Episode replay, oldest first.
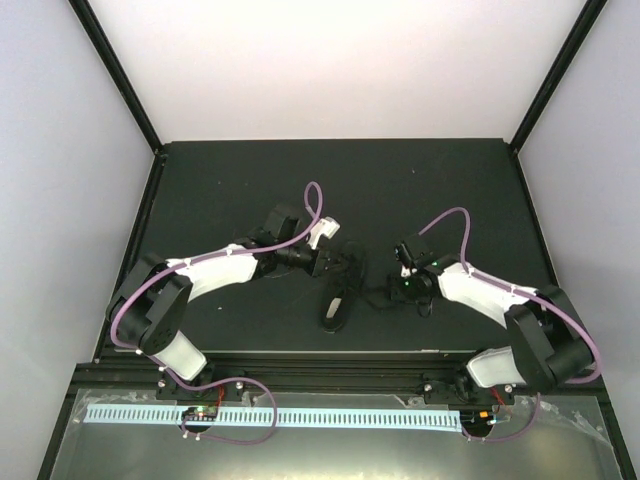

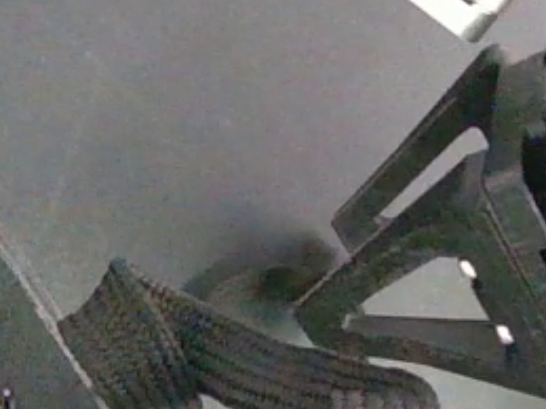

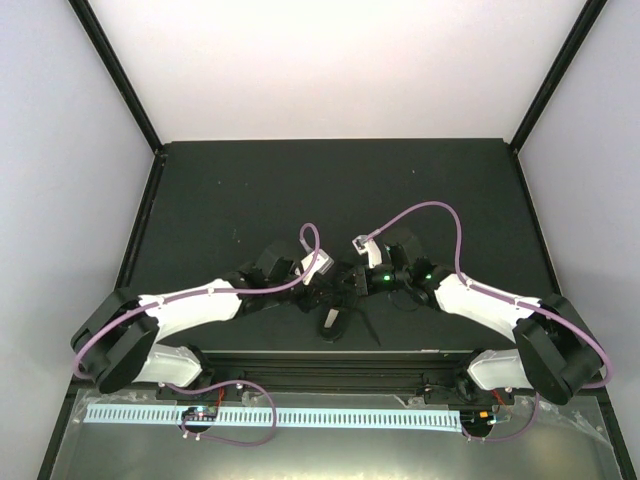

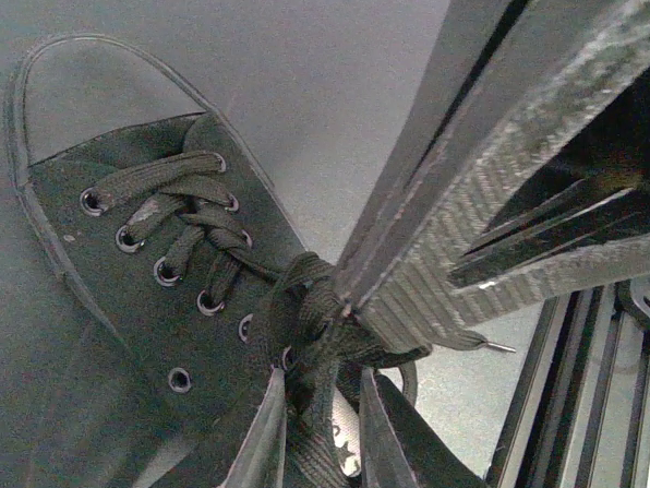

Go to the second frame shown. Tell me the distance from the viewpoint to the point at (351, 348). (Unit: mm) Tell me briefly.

Approximately 238 millimeters.

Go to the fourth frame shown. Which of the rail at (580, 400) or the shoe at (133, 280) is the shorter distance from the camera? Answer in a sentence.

The closer one is the shoe.

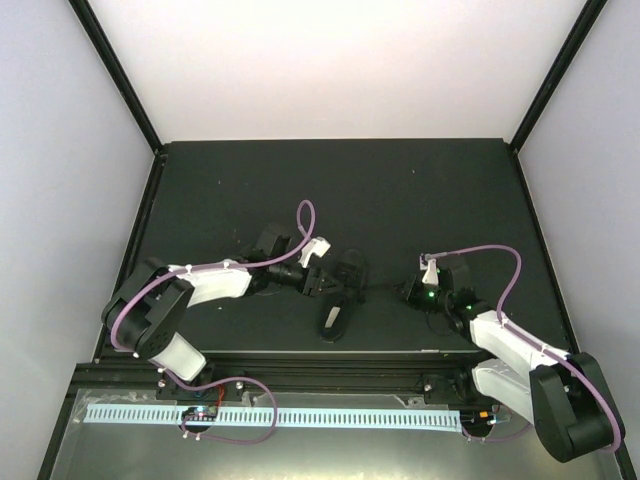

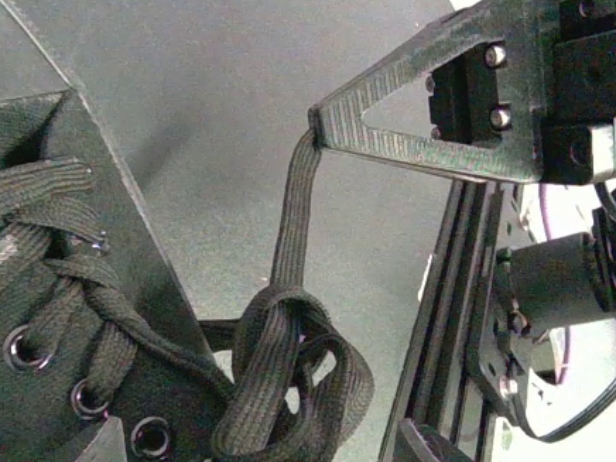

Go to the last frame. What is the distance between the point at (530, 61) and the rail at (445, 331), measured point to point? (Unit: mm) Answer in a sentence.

That's roughly 198 millimeters.

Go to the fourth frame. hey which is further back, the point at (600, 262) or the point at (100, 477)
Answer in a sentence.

I'd go with the point at (100, 477).

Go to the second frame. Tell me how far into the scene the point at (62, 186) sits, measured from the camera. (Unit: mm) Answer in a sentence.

Its depth is about 231 millimeters.

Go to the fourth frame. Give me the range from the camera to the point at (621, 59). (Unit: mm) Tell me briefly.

Looks like 52 millimeters.

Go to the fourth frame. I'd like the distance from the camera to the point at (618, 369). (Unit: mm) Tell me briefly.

Approximately 267 millimeters.

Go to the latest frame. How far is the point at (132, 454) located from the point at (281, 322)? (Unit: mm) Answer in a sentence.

That's roughly 44 millimeters.

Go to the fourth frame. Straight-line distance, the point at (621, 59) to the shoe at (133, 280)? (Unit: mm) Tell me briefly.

About 131 millimeters, straight-line.

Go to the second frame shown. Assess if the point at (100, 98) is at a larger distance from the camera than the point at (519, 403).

No.

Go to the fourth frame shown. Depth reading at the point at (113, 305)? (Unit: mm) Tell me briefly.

Around 134 millimeters.

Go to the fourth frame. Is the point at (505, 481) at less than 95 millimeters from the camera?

No.

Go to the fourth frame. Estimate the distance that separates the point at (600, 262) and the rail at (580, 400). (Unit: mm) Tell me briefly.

220 millimeters or so.

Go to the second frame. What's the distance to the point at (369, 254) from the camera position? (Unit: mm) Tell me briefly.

Roughly 213 millimeters from the viewpoint.

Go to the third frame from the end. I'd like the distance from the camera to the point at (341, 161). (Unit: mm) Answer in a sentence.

The point at (341, 161) sits about 241 millimeters away.

